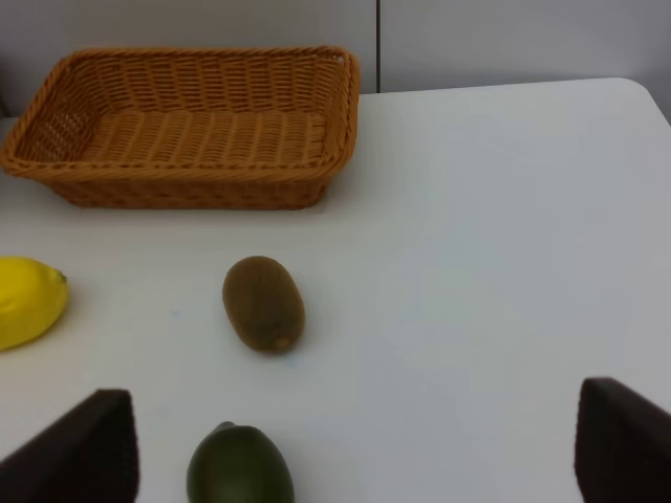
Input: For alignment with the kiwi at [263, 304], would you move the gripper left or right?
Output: Left.
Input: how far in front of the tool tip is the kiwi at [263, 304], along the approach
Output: 10.9 in.
